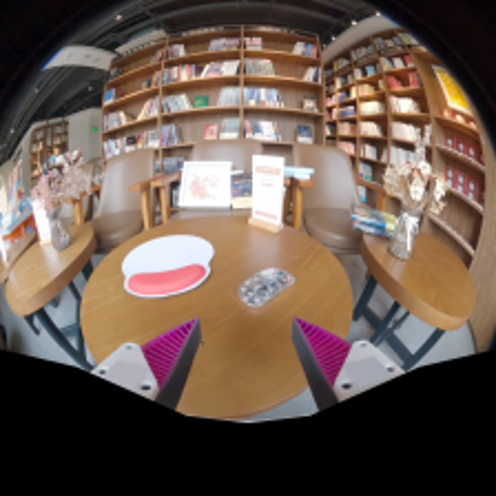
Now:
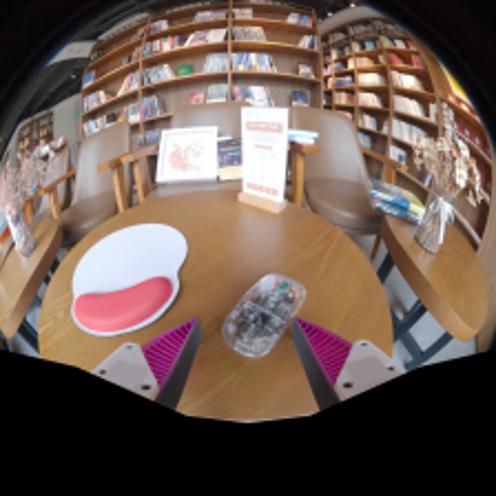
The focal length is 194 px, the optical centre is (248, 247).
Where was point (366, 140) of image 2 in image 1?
[367, 169]
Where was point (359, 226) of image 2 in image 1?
[347, 247]
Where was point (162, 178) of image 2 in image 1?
[184, 203]
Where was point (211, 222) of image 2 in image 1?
[229, 236]
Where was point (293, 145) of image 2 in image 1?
[292, 180]
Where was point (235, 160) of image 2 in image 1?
[246, 192]
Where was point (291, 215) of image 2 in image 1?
[286, 234]
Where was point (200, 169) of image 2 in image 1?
[216, 198]
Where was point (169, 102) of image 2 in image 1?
[186, 132]
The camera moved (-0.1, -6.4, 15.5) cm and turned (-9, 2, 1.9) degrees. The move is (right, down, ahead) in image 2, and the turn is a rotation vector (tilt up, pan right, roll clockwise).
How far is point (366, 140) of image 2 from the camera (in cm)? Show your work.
In image 1: (367, 169)
Lens distortion: too large to triangulate
Estimated depth: about 221.8 cm
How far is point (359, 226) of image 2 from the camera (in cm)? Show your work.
In image 1: (347, 247)
Lens distortion: too large to triangulate
Estimated depth: about 64.4 cm
